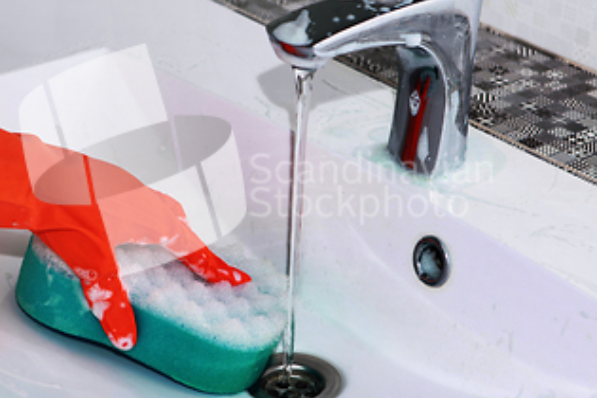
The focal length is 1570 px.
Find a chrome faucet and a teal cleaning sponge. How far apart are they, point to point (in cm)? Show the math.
Chrome faucet: pixel (410, 27), depth ≈ 84.6 cm
Teal cleaning sponge: pixel (169, 313), depth ≈ 82.7 cm
Difference across the image ≈ 19.9 cm
Depth difference = 84.6 - 82.7 = 1.9 cm
Distance = √(difference across the image² + depth difference²) = √(19.9² + 1.9²) = 20.0 cm
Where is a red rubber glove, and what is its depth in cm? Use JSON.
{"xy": [23, 196], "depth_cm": 85.6}
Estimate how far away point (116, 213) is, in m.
0.869
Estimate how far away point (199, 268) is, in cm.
86.7
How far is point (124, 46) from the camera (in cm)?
107.5
